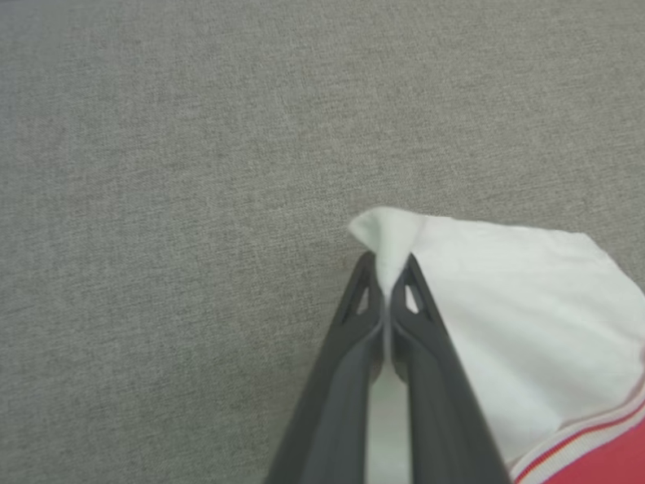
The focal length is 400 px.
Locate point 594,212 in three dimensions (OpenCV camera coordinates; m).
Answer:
(0.128, -0.014, 0.172)

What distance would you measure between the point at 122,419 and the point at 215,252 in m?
0.069

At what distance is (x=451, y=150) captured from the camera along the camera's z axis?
0.178 meters

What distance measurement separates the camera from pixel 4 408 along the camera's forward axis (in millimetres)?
156

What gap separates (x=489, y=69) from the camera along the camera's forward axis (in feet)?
0.623

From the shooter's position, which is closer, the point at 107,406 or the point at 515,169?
the point at 107,406

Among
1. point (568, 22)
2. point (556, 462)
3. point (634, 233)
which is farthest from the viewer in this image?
point (568, 22)

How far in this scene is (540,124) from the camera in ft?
0.599

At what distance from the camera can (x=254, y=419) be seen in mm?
154

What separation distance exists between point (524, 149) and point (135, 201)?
175mm

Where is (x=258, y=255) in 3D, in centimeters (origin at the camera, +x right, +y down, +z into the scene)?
(-2.6, 0.5, 16.6)

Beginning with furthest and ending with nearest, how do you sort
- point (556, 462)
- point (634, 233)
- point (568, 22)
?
point (568, 22)
point (634, 233)
point (556, 462)

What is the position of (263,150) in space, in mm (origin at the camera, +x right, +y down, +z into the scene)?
(-25, -40, 177)

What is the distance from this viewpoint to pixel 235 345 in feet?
0.522

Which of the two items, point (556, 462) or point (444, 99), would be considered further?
point (444, 99)

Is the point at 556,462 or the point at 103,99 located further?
the point at 103,99

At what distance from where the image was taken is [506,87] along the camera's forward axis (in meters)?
0.187

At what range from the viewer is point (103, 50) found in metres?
0.191

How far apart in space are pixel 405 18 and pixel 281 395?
0.619 ft

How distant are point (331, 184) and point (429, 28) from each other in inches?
3.99

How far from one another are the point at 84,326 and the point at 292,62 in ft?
0.468

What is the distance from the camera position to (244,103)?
18.2cm

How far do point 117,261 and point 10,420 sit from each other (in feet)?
0.222
